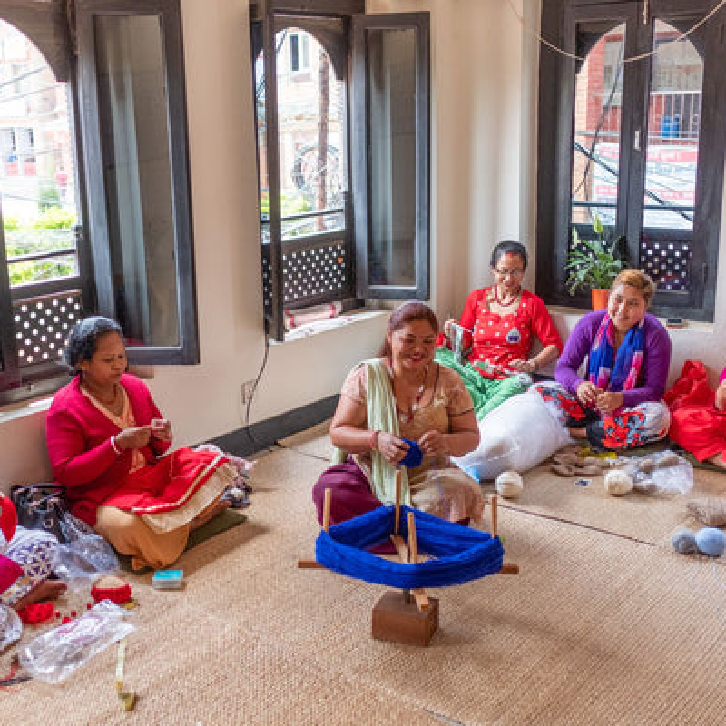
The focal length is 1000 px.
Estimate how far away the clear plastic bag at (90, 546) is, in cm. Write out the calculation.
Endpoints: (69, 511), (70, 581)
True size ~ 25.4 cm
Size in pixels = sqrt((70 - 69)**2 + (581 - 511)**2) = 70 px
Depth = focal length * true size / size in pixels = 1000 * 25.4 / 70 = 362.9 cm
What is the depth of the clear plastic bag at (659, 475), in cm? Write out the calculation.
Endpoints: (624, 468), (693, 468)
True size ~ 30.4 cm
Size in pixels = 693 - 624 = 69 px
Depth = focal length * true size / size in pixels = 1000 * 30.4 / 69 = 440.6 cm
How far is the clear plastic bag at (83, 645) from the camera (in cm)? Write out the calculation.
Endpoints: (26, 674), (123, 608)
True size ~ 36.4 cm
Size in pixels = sqrt((123 - 26)**2 + (674 - 608)**2) = 117 px
Depth = focal length * true size / size in pixels = 1000 * 36.4 / 117 = 311.1 cm
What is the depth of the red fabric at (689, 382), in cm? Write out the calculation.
Endpoints: (690, 359), (690, 406)
True size ~ 23.0 cm
Size in pixels = 406 - 359 = 47 px
Depth = focal length * true size / size in pixels = 1000 * 23.0 / 47 = 489.4 cm
